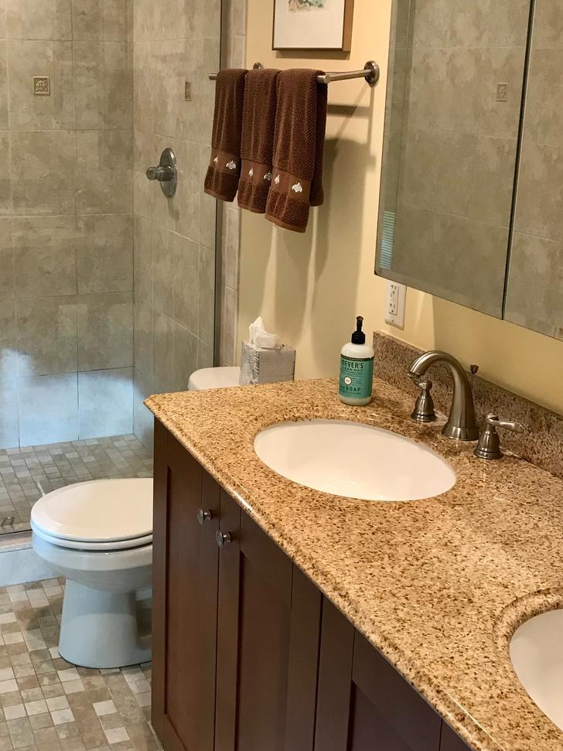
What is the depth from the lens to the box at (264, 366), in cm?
257.5
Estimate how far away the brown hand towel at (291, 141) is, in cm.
224.8
